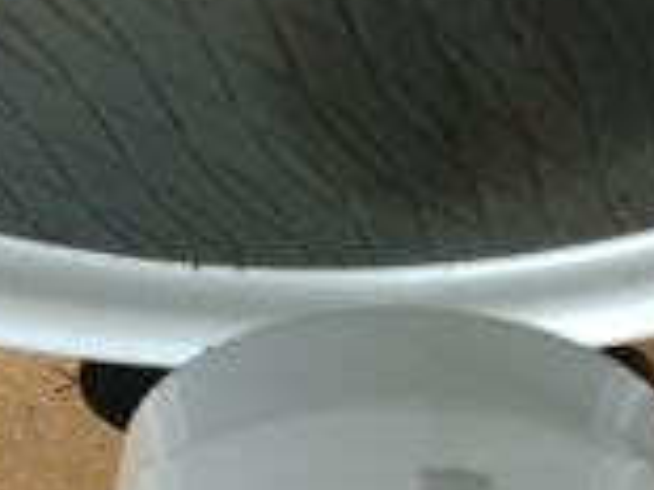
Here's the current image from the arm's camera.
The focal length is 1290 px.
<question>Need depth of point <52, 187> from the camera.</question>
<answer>roughly 19.4 centimetres</answer>
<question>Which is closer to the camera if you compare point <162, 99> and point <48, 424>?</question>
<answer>point <162, 99></answer>
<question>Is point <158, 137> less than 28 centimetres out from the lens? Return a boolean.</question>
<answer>true</answer>
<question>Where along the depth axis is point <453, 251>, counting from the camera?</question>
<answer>roughly 20.9 centimetres</answer>
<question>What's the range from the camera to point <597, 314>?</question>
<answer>roughly 20.8 centimetres</answer>
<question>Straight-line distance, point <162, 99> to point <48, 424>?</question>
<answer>roughly 45.6 centimetres</answer>
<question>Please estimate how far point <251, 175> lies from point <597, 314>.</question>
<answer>roughly 6.1 centimetres</answer>
